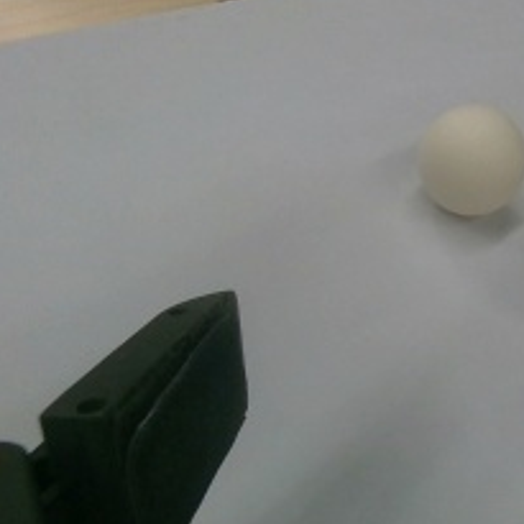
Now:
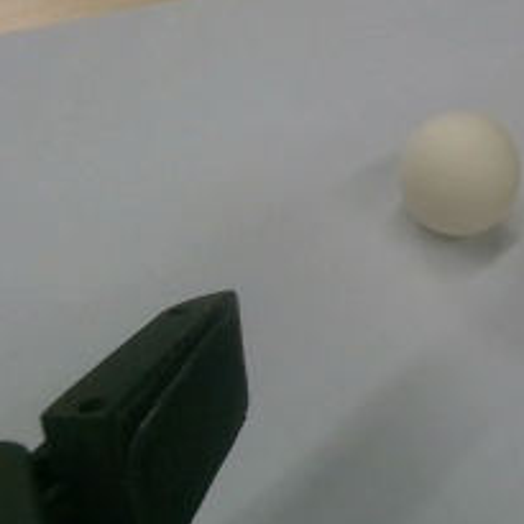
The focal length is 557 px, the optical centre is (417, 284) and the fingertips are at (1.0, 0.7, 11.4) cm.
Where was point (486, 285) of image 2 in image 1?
[497, 260]
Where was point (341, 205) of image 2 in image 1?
[363, 190]
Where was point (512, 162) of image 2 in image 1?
[521, 151]
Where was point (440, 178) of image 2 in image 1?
[457, 162]
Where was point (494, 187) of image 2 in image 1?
[505, 173]
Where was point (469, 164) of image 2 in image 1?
[482, 152]
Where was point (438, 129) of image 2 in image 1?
[455, 120]
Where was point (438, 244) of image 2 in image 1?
[453, 224]
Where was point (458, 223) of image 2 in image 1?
[473, 205]
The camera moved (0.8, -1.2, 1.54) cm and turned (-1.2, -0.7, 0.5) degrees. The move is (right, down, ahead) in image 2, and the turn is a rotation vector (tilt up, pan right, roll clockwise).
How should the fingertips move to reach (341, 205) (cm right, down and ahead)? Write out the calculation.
Same point in image 1: (363, 190)
Lens distortion: small
Without the rotation = (363, 190) rotated by (1.2, 0.7, -0.5) degrees = (369, 179)
Shift in x = 369 - 341 = 28 px
Pixels from centre = 369 - 417 = -48 px
Depth = (focal length * move right - pixels from centre * move ahead) / shift = (557 * 0.8 - (-48) * 1.54) / 28 = (445.6 - (-73.92)) / 28 = 519.52 / 28 = 18.6 cm
Right of the camera = (x - centre x) * depth / focal length = (341 - 417) * 18.6 / 557 = -2.5 cm
Down from the camera = (y - centre y) * depth / focal length = (205 - 284) * 18.6 / 557 = -2.6 cm
Offset = (right, down, depth) - fingertips = (-2.5, -2.6, 18.6) - (1.0, 0.7, 11.4) = (-3.5, -3.3, 7.2) cm
Would the fingertips close on that exact spot? no
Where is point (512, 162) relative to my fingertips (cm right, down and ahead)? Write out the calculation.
Same point in image 1: (521, 151)
Lens distortion: small
Without the rotation = (521, 151) rotated by (1.2, 0.7, -0.5) degrees = (527, 137)
Shift in y = 137 - 162 = -25 px
Pixels from centre = 137 - 284 = -147 px
Depth = (focal length * move down - pixels from centre * move ahead) / shift = (557 * (-1.2) - (-147) * 1.54) / (-25) = (-668.4 - (-226.38)) / (-25) = -442.02 / (-25) = 17.7 cm
Right of the camera = (x - centre x) * depth / focal length = (512 - 417) * 17.7 / 557 = 3.0 cm
Down from the camera = (y - centre y) * depth / focal length = (162 - 284) * 17.7 / 557 = -3.9 cm
Offset = (right, down, depth) - fingertips = (3.0, -3.9, 17.7) - (1.0, 0.7, 11.4) = (2.0, -4.6, 6.3) cm
Would the fingertips close on that exact spot? no
